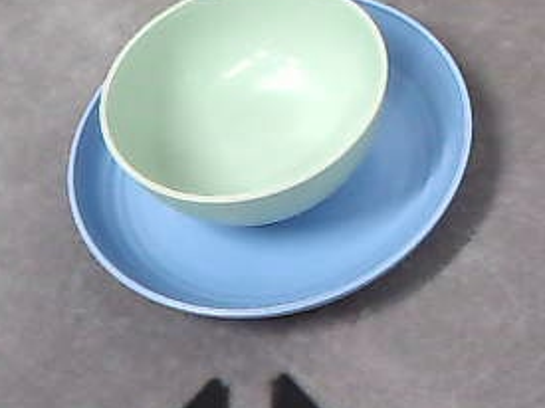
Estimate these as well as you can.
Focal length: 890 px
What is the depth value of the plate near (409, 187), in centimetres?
It's 42cm away.

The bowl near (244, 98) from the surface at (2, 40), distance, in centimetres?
Estimated: 18cm.

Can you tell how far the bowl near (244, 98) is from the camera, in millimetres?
That's 466mm.

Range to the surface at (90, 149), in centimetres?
Somewhere near 46cm.

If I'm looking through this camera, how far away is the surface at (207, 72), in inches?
Estimated at 18in.

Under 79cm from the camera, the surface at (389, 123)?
Yes.

